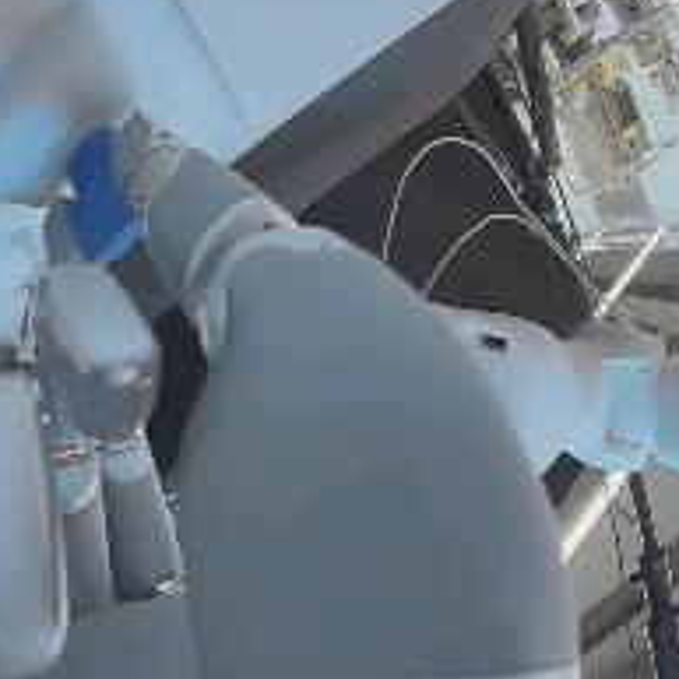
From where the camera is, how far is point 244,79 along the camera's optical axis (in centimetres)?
15.2

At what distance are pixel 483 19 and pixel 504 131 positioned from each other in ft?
1.305

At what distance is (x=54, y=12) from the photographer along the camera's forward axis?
0.075 metres

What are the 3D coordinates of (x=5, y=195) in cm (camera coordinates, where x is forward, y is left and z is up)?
(10.4, 8.9, 3.2)

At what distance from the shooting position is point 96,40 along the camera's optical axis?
0.289 ft

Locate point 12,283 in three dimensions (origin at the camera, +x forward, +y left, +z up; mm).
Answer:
(179, 147, 20)

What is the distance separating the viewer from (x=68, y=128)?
4.07 inches

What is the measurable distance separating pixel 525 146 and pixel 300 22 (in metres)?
0.643

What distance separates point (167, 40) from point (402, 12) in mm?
126

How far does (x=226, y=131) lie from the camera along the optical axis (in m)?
0.192

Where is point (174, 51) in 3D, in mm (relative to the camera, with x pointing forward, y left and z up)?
(116, 43, 65)

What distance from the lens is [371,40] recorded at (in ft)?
0.682

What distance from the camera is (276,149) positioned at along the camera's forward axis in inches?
11.08

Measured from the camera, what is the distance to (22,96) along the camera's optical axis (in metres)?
0.081

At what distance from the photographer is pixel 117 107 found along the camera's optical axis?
114 mm
